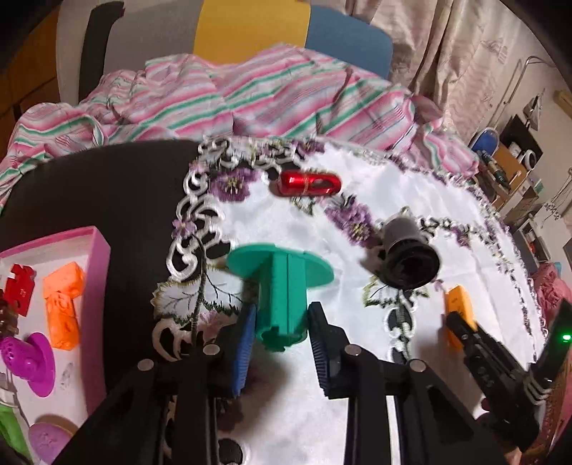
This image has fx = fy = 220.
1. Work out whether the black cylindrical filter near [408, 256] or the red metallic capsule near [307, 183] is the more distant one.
The red metallic capsule
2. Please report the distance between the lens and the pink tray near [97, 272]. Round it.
~12 centimeters
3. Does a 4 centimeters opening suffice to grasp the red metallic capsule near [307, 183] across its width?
Yes
